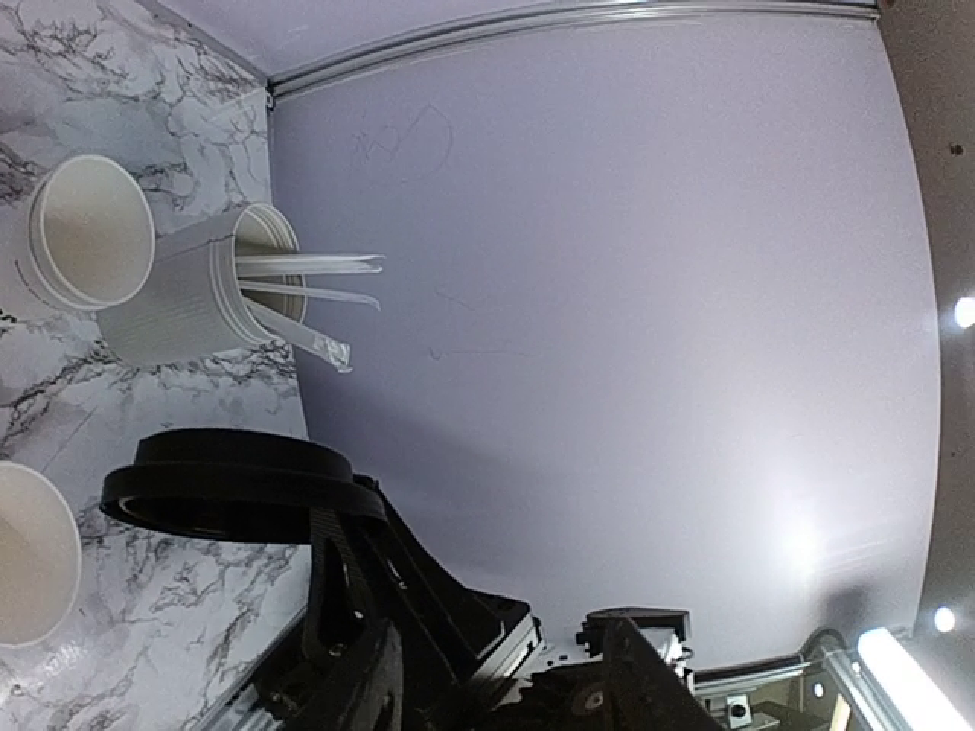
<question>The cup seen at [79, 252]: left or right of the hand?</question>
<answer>left</answer>
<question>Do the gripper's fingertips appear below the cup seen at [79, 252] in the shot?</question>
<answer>yes</answer>
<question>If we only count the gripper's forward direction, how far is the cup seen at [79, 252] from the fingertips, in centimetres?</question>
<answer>20.7</answer>
